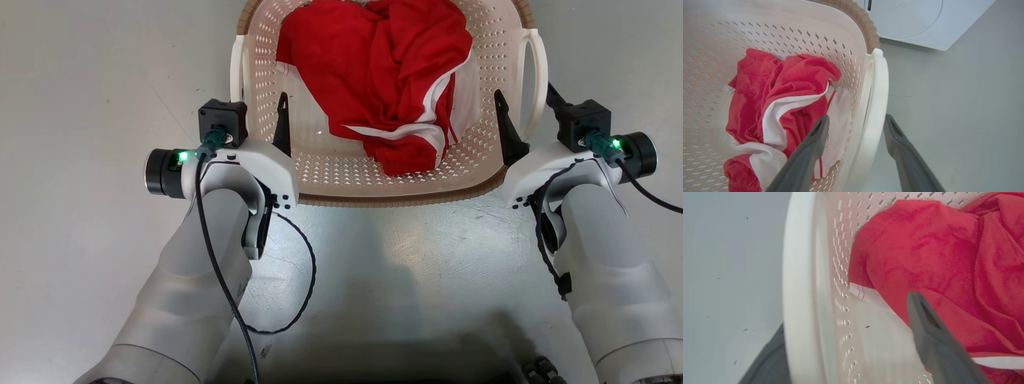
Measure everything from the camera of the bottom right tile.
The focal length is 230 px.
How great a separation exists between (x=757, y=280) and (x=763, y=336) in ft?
0.19

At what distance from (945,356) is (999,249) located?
6.21 inches

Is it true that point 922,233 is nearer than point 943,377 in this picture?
No

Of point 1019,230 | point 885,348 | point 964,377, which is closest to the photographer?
point 964,377

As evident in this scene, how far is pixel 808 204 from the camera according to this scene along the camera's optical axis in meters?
0.08

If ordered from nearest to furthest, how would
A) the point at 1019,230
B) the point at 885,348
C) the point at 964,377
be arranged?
the point at 964,377 < the point at 1019,230 < the point at 885,348

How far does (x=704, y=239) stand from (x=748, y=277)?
0.209 ft

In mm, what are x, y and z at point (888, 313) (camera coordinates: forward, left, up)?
(231, -35, -25)

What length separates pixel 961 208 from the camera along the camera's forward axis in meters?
0.22

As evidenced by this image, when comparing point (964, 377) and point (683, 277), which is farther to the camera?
point (683, 277)

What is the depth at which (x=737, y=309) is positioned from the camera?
238 millimetres

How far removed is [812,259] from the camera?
7.6 cm

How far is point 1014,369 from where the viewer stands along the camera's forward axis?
0.17 m

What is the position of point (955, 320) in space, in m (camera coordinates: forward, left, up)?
(0.189, -0.085, -0.026)

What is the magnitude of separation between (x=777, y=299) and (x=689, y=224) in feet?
0.41

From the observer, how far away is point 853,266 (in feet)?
0.76

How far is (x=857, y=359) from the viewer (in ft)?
0.70

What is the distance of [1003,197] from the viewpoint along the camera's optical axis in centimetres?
18.6

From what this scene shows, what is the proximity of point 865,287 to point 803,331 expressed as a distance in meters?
0.16

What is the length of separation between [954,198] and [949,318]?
11.3 cm

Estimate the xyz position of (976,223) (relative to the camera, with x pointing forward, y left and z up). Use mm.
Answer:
(195, -111, 58)

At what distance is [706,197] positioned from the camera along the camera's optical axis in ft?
0.81

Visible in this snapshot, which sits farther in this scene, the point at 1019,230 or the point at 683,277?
the point at 683,277
